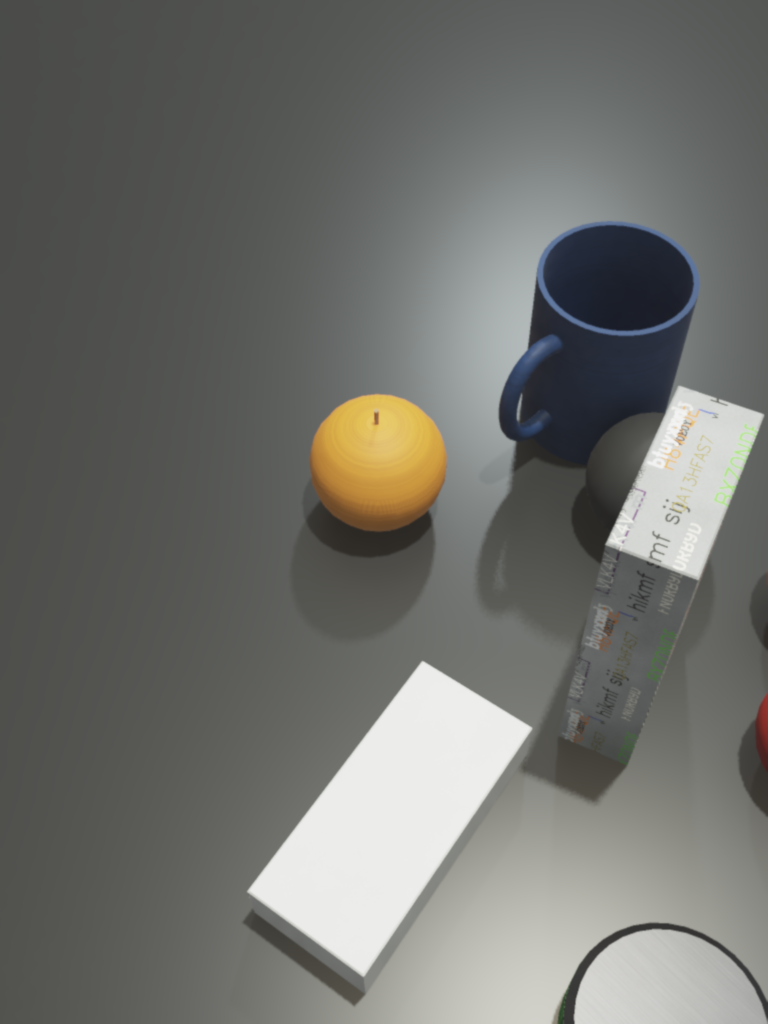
**Question:** Let me know the depth of the mug at pixel (592, 359).
**Answer:** I'd say 24.0 in.

**Question:** Let me know the depth of the spot at pixel (731, 885).
**Answer:** I'd say 21.4 in.

**Question:** Let me know the depth of the spot at pixel (275, 744).
**Answer:** I'd say 23.1 in.

**Question:** Let me know the depth of the box at pixel (655, 568).
**Answer:** I'd say 17.4 in.

**Question:** Let me know the depth of the spot at pixel (489, 758).
**Answer:** I'd say 21.5 in.

**Question:** Let me know the depth of the spot at pixel (605, 503).
**Answer:** I'd say 24.1 in.

**Question:** The mug at pixel (592, 359) from the spot at pixel (275, 744), distance?
**Answer:** I get 9.9 in.

